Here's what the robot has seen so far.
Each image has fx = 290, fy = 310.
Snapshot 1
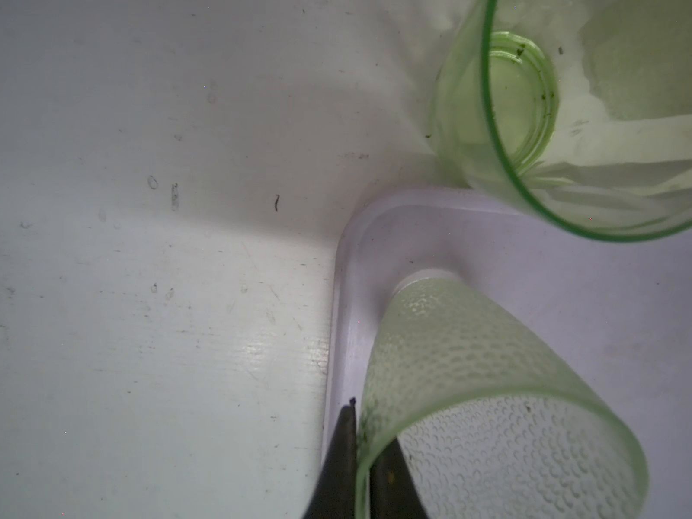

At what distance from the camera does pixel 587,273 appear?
0.139 m
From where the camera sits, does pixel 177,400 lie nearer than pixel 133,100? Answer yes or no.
No
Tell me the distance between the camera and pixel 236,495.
0.184 m
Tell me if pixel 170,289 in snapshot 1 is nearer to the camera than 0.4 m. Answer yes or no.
Yes
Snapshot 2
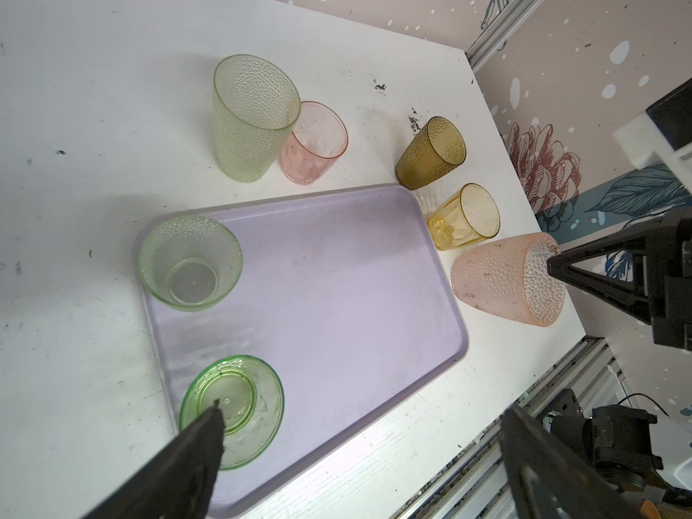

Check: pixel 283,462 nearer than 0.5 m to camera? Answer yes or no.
Yes
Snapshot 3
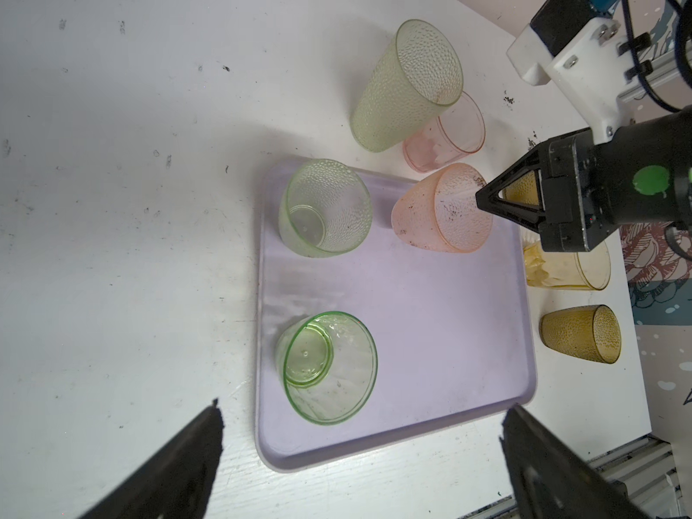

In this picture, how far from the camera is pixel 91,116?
0.245 m
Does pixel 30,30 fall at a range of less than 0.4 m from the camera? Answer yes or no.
Yes
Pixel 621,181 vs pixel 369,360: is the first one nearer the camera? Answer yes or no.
Yes
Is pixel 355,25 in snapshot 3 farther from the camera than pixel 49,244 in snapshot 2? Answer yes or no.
Yes
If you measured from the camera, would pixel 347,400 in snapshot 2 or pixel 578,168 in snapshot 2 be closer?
Pixel 347,400 in snapshot 2
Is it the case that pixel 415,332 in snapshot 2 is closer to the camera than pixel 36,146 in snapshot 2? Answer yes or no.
No
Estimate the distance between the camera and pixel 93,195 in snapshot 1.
0.138 m
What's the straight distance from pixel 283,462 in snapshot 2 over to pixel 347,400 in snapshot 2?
0.086 m
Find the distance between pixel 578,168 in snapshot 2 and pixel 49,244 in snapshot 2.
0.864 m
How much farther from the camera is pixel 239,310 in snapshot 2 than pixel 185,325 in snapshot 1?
0.169 m
